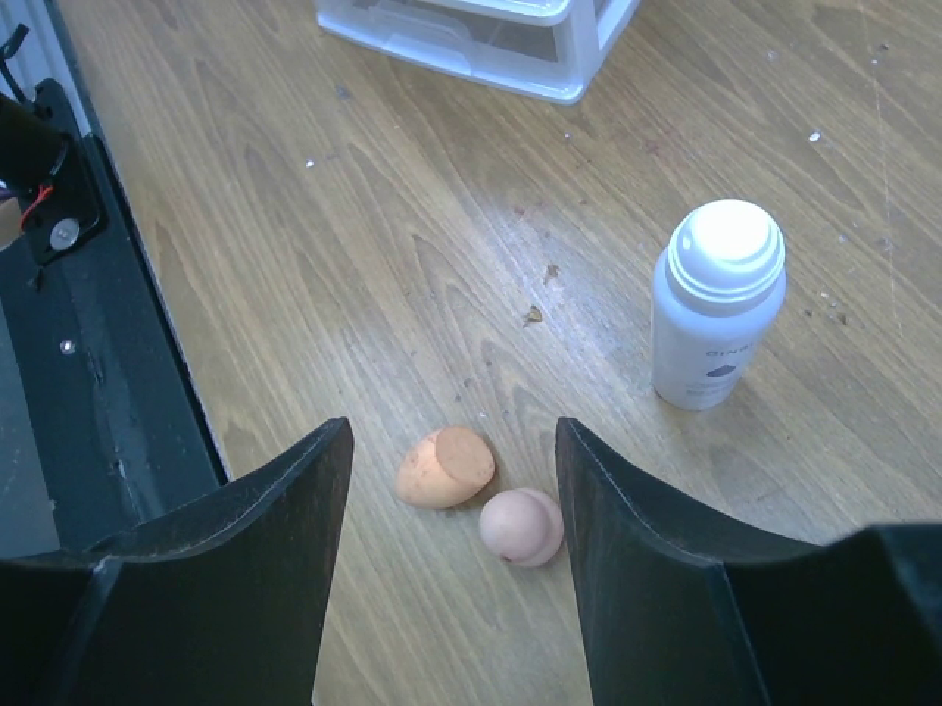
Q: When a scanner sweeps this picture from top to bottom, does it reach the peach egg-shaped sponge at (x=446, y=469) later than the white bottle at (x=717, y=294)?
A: yes
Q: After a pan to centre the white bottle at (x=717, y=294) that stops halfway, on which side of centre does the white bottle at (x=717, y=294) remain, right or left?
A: right
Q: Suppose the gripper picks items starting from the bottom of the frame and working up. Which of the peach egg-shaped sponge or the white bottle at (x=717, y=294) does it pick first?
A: the peach egg-shaped sponge
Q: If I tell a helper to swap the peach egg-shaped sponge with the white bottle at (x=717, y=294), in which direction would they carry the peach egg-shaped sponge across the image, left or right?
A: right
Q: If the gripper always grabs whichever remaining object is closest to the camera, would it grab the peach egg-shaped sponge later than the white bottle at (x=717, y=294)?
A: yes
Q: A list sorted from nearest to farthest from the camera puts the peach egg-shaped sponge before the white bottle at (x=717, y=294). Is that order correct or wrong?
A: wrong
